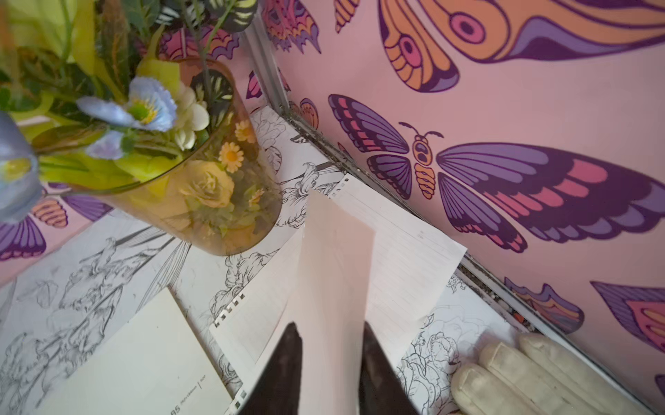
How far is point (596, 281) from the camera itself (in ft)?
0.61

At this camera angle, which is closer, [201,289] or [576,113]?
[576,113]

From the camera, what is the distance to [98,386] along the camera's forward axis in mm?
265

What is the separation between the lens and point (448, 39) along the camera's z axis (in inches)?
6.37

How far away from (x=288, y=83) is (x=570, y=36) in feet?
1.26

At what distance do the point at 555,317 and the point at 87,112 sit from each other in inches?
16.73

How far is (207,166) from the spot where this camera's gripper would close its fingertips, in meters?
0.17

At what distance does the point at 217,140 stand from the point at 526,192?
0.832 ft

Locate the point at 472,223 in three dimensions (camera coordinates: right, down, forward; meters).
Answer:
(0.163, 0.021, 0.259)

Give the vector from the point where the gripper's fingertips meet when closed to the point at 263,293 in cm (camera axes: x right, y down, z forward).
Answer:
(-7.8, 5.2, 19.0)

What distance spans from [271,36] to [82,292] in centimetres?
44.7

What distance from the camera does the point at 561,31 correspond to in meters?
0.12

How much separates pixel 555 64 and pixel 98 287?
51.8 centimetres

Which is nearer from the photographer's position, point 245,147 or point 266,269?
point 245,147

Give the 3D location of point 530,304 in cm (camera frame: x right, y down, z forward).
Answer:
(23.2, 10.7, 26.6)

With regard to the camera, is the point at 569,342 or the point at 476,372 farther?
the point at 569,342

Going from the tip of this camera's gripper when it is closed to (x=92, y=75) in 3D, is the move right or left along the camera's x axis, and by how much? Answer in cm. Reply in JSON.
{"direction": "left", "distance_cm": 14.3}

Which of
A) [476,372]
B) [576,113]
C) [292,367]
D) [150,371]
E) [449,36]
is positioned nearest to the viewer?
[292,367]

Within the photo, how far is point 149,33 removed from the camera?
0.23 metres

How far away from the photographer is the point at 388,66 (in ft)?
0.72

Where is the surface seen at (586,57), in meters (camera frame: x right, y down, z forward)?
(0.130, -0.068, 0.116)

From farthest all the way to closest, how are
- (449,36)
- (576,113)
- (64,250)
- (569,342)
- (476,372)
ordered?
(64,250), (569,342), (476,372), (449,36), (576,113)

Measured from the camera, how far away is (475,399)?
7.75 inches

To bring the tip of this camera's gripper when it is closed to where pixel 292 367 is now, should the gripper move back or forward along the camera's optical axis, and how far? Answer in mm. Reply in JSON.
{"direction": "back", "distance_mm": 22}

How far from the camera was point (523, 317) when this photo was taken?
0.26 m

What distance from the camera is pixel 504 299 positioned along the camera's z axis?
268 mm

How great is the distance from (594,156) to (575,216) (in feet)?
0.16
